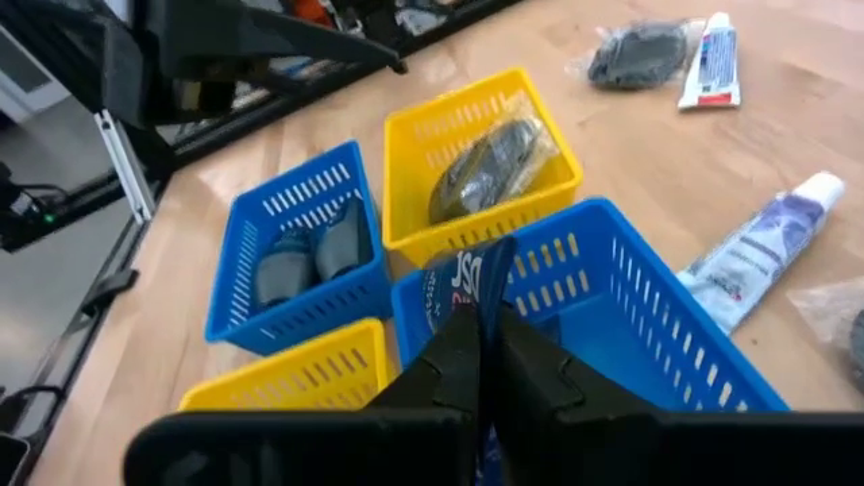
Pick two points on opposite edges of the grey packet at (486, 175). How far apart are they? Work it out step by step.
Actual size ≈ 9.8 cm
Edge pixels: (430, 215), (547, 132)
Size in the image = sqrt((547 - 430)^2 + (215 - 132)^2) = 143 px
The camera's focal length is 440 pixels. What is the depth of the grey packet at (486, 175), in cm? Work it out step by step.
Depth = focal length * actual size / size in the image = 440 * 9.8 / 143 = 30.2 cm
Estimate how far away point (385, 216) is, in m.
0.259
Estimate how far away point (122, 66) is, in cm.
15.5
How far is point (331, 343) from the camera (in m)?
0.196
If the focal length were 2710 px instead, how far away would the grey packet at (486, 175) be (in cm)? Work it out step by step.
Depth = focal length * actual size / size in the image = 2710 * 9.8 / 143 = 185.7 cm
